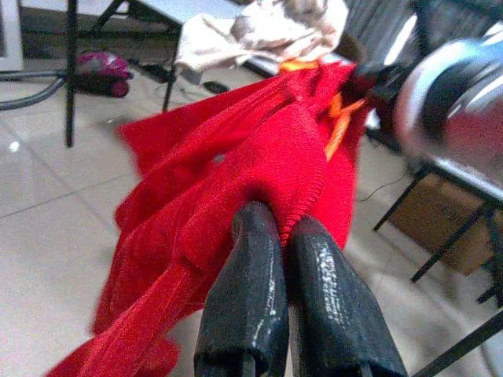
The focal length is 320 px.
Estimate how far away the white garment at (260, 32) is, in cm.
78.5
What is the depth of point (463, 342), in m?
0.84
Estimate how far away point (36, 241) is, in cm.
86.7
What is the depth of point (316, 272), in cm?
6.6
